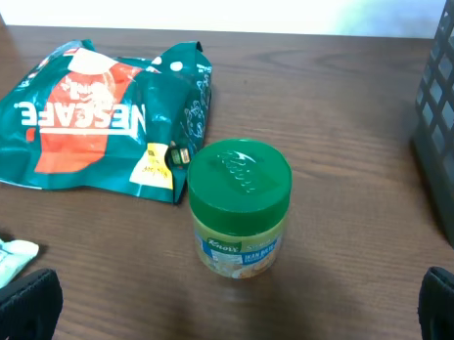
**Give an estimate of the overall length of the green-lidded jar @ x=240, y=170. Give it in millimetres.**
Around 99 mm.

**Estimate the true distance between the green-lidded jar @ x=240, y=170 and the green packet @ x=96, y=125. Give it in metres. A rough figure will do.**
Around 0.16 m.

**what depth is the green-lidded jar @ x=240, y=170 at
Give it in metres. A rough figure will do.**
Around 0.20 m.

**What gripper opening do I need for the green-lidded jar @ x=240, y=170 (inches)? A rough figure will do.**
Around 2 in.

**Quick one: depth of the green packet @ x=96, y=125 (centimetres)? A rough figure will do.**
Around 29 cm.

